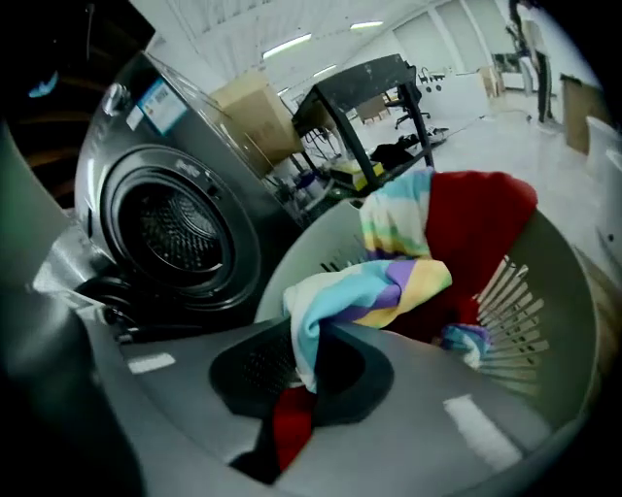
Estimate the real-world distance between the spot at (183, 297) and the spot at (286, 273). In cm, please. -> 44.2
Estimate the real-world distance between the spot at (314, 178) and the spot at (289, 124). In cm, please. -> 37.9
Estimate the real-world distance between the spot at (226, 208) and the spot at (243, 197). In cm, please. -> 4.3
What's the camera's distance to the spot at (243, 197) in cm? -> 26.3
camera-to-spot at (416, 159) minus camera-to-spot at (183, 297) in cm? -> 21.1
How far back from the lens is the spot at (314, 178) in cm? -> 96.3
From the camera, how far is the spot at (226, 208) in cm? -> 26.8
